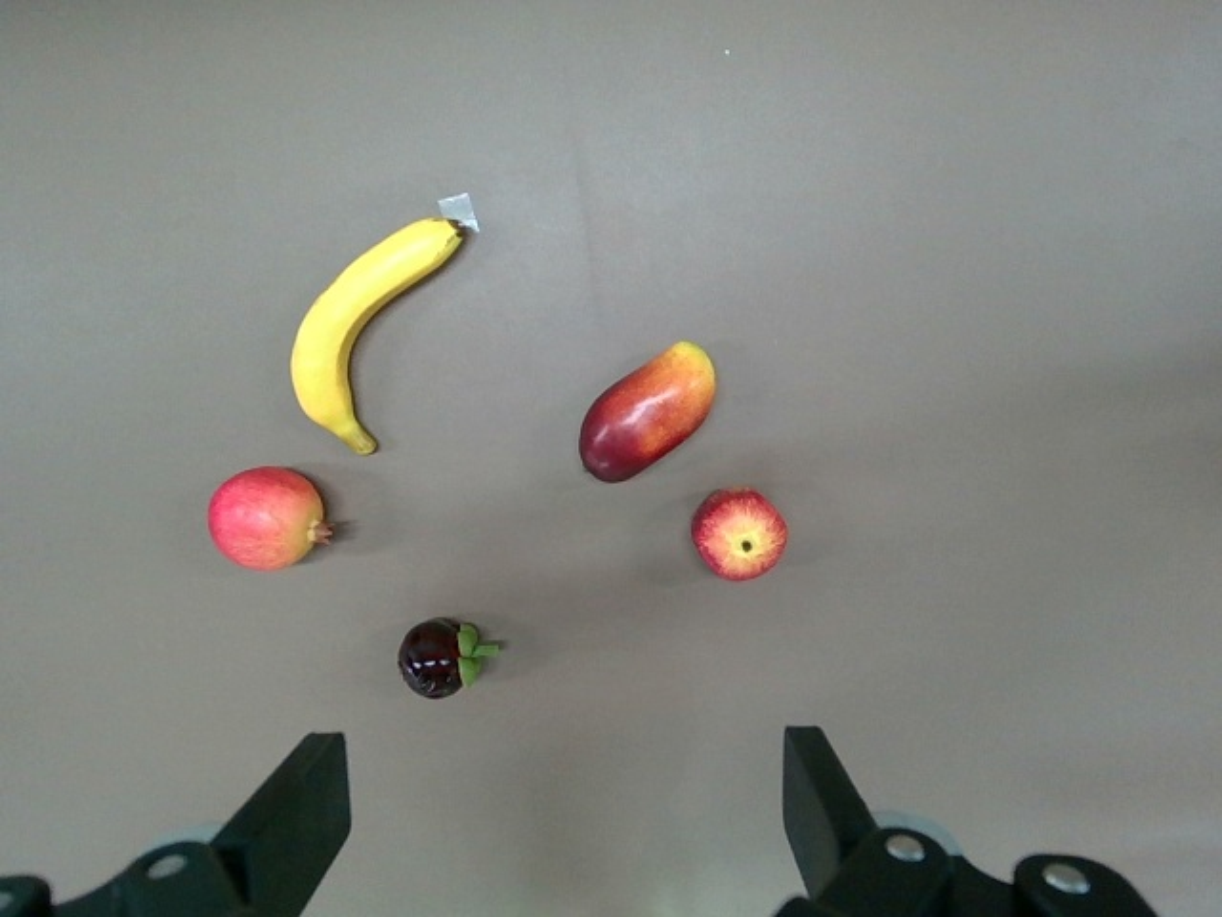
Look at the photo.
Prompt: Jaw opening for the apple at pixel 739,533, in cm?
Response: Approximately 7.0 centimetres.

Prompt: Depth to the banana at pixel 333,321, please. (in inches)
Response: Approximately 20.9 inches.

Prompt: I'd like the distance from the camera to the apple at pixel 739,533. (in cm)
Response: Approximately 53.8 centimetres.

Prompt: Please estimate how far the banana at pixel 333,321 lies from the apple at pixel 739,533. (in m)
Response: Approximately 0.331 metres.

